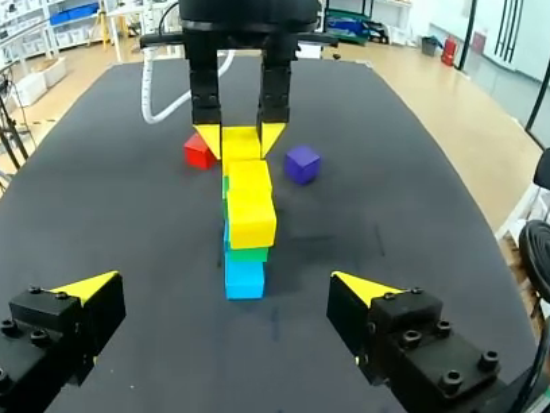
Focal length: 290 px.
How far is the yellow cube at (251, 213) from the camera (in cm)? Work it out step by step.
Actual size ≈ 3.8 cm
Edge pixels: (250, 191), (253, 247)
Size in the image = sqrt((253 - 250)^2 + (247 - 191)^2) = 56 px
Depth = focal length * actual size / size in the image = 290 * 3.8 / 56 = 19.7 cm
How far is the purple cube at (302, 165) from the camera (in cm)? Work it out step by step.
Actual size ≈ 4.5 cm
Edge pixels: (302, 146), (302, 184)
Size in the image = 184 - 146 = 38 px
Depth = focal length * actual size / size in the image = 290 * 4.5 / 38 = 34.3 cm
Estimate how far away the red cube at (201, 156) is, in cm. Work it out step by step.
Actual size ≈ 4.3 cm
Edge pixels: (186, 141), (210, 166)
Size in the image = sqrt((210 - 186)^2 + (166 - 141)^2) = 35 px
Depth = focal length * actual size / size in the image = 290 * 4.3 / 35 = 35.6 cm
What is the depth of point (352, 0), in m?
3.419
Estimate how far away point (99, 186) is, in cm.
33.1
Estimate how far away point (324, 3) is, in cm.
326.5
